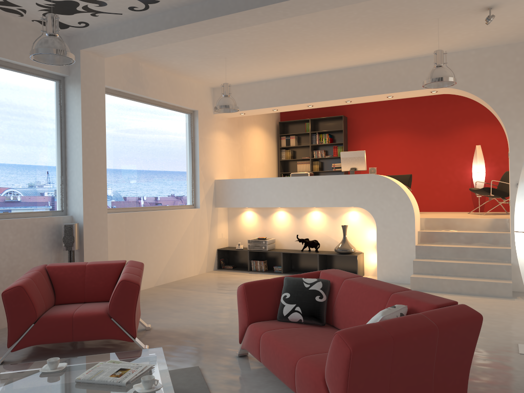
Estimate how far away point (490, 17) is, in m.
5.119
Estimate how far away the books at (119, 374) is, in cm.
287.1
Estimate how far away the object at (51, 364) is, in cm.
298.4
